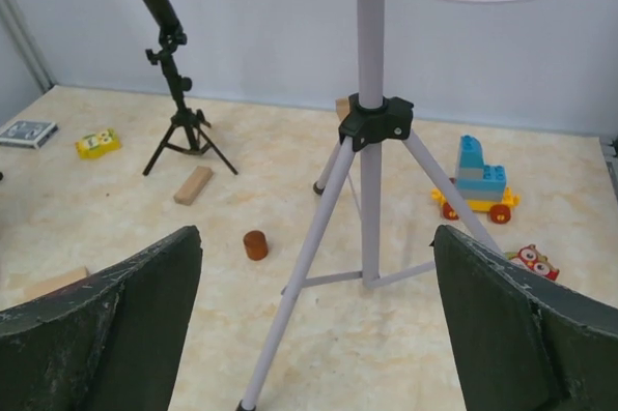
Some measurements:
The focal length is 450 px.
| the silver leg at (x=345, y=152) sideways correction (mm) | right by 18 |
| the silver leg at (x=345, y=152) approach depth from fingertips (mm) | 163 |
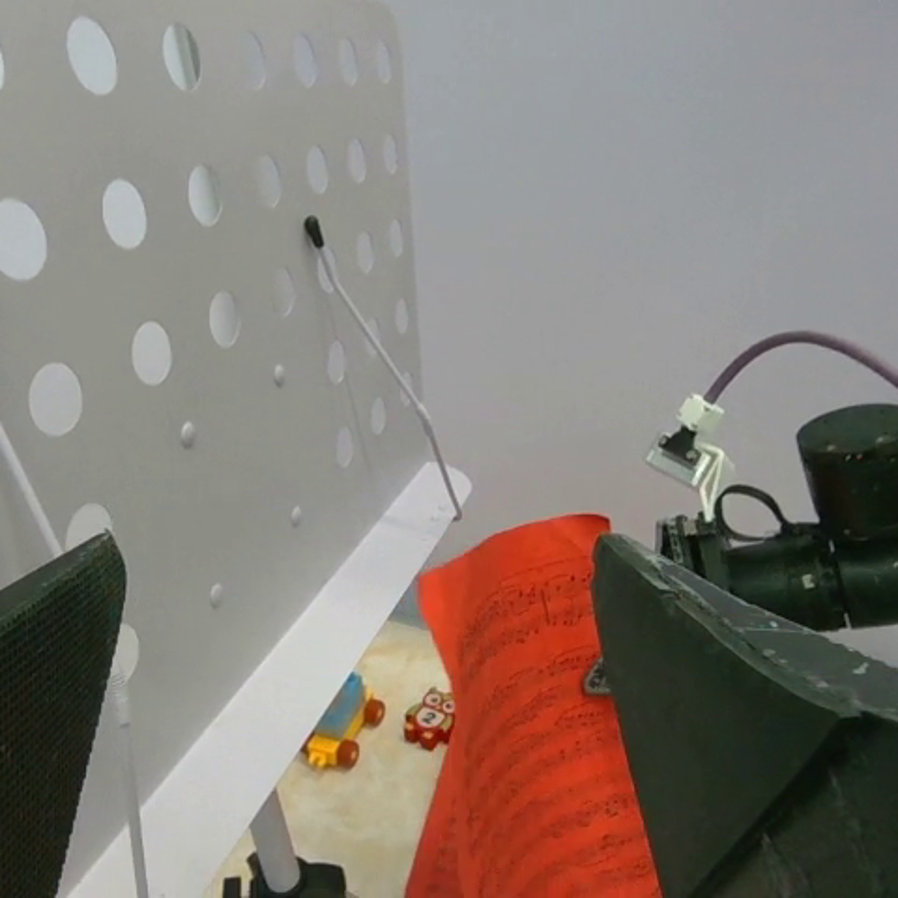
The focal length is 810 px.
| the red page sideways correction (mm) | right by 104 |
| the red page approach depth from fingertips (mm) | 59 |
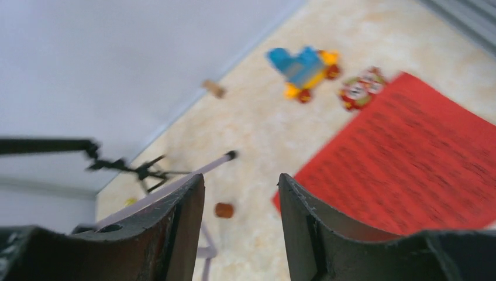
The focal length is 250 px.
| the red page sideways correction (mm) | right by 213 |
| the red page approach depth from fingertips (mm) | 108 |
